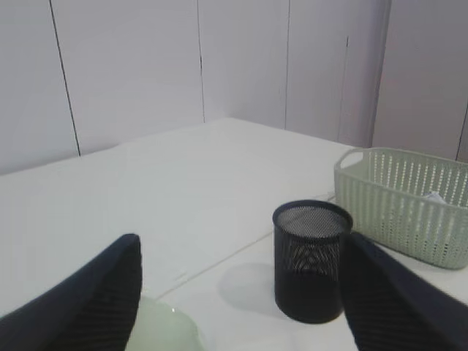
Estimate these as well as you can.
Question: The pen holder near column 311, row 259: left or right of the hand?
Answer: right

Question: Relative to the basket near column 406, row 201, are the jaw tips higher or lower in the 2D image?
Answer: lower

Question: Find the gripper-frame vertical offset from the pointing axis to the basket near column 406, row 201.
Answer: 13.1 cm down

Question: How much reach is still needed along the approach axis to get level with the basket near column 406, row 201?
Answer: approx. 30.0 cm

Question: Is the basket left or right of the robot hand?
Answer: right

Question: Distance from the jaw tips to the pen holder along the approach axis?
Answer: approx. 19.6 cm

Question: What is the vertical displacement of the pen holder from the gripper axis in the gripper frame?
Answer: 14.2 cm down

